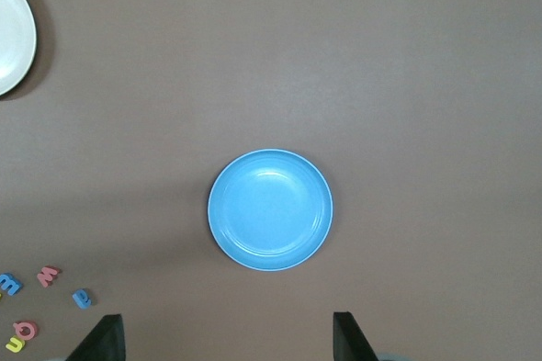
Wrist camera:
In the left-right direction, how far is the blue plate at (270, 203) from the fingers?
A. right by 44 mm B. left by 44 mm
A. right by 44 mm
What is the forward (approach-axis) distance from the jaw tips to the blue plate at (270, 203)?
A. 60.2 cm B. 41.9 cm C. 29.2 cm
B. 41.9 cm
